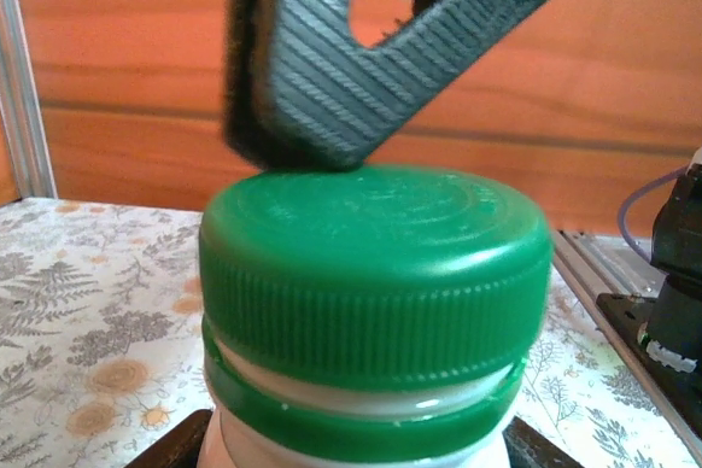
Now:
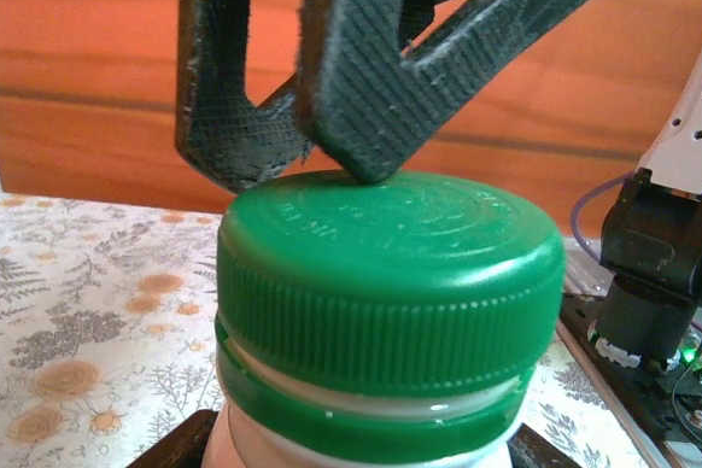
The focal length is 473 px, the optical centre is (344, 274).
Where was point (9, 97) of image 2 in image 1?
[64, 109]
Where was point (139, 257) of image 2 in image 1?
[184, 260]
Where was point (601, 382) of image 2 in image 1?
[653, 387]
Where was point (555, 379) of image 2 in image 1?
[603, 383]
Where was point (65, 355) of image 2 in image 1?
[117, 353]
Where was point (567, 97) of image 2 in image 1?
[614, 91]
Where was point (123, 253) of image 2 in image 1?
[169, 256]
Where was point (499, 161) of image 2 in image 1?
[542, 159]
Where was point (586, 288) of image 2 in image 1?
[636, 290]
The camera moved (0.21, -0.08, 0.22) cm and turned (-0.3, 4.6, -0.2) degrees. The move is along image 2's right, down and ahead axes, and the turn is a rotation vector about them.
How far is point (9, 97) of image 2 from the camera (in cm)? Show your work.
Same point in image 1: (64, 109)
Lens distortion: small
With the camera's turn undone = (64, 109) rotated by (0.3, -4.6, 0.2) degrees = (10, 96)
Parallax in x = 10 - 9 = 1 px, too small to triangulate
Depth ≈ 62.3 cm
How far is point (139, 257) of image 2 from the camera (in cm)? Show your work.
Same point in image 1: (184, 260)
Lens distortion: small
With the camera's turn undone = (184, 260) rotated by (0.3, -4.6, 0.2) degrees = (140, 256)
Parallax in x = 140 - 139 = 1 px, too small to triangulate
Depth ≈ 48.7 cm
